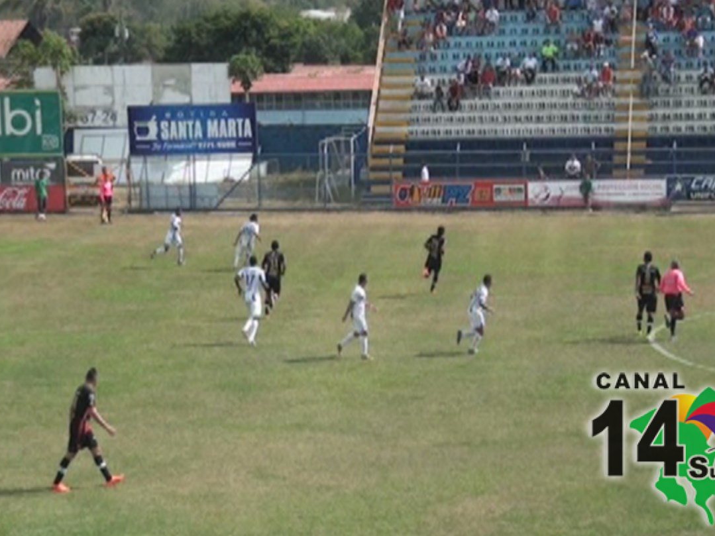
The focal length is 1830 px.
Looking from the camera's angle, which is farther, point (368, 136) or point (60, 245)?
point (368, 136)

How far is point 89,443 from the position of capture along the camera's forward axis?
25.0 m

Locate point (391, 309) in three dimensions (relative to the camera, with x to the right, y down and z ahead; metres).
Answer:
(0.80, 0.97, 42.28)

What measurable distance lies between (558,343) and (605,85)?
35.8 m

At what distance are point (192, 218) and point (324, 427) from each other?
33824 mm

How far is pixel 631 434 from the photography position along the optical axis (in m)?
26.7

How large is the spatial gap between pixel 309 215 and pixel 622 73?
52.6 ft

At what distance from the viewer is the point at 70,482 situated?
26.2 metres

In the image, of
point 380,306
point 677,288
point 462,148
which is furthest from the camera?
point 462,148

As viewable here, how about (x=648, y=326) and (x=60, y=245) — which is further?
(x=60, y=245)

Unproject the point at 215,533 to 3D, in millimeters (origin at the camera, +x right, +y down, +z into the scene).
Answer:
(-1806, 3375, 23262)

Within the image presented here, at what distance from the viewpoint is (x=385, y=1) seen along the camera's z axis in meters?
78.3

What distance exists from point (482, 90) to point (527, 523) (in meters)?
50.4

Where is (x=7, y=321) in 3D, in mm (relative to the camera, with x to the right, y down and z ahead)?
(-7995, 1211, 41733)

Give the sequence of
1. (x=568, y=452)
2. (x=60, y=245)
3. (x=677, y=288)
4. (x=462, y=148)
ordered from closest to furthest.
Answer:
(x=568, y=452) < (x=677, y=288) < (x=60, y=245) < (x=462, y=148)

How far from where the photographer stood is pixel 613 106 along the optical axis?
70709mm

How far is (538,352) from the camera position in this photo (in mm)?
35945

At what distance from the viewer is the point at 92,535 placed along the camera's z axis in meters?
23.3

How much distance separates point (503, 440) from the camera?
2811cm

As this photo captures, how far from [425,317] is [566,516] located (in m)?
17.7

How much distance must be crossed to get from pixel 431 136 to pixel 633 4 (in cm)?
1066

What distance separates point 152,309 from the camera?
141 feet
